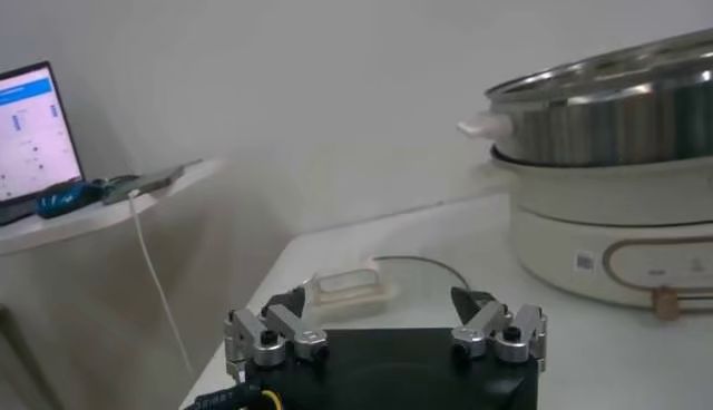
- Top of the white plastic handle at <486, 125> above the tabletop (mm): 199
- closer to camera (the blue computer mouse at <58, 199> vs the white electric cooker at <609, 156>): white electric cooker
